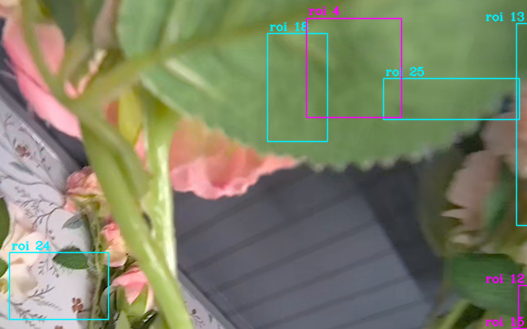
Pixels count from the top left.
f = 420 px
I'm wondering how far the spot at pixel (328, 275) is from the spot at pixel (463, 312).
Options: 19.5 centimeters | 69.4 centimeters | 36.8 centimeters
36.8 centimeters
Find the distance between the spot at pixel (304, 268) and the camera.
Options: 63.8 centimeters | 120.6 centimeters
63.8 centimeters
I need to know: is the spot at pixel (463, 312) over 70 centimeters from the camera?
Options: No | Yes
No
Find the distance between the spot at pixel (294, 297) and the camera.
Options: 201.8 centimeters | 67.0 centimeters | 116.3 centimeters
67.0 centimeters
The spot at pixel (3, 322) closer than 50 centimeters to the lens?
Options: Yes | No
Yes
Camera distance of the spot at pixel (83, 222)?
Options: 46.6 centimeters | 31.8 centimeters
46.6 centimeters
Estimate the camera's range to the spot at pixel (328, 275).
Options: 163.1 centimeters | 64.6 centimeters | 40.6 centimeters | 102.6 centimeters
64.6 centimeters
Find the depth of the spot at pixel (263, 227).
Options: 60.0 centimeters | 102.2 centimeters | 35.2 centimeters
60.0 centimeters
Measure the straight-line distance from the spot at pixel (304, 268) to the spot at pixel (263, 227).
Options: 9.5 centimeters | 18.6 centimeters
9.5 centimeters
